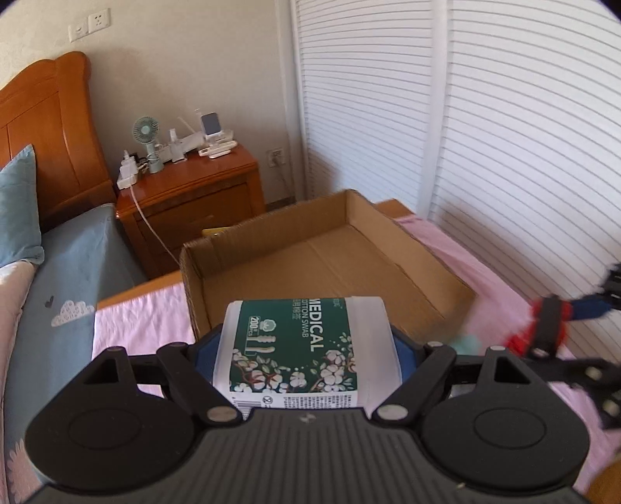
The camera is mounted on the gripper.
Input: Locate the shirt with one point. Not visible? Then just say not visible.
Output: not visible
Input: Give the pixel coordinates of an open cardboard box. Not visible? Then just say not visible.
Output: (388, 268)
